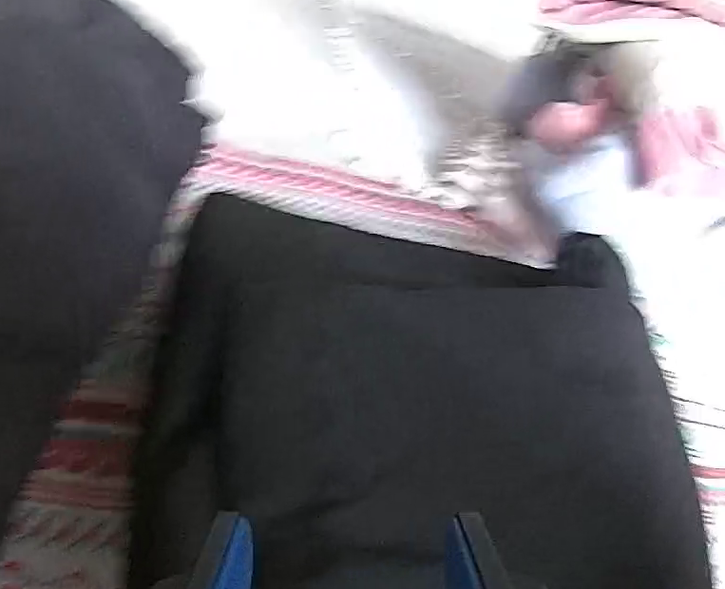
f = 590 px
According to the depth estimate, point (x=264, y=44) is 73.9cm from the camera.
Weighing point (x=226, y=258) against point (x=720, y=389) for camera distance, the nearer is point (x=226, y=258).
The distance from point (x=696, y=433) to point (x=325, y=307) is 35.7cm.
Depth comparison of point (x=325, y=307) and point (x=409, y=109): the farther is point (x=409, y=109).
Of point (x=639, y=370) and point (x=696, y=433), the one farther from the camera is point (x=696, y=433).
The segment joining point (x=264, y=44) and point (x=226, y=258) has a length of 54.4cm.
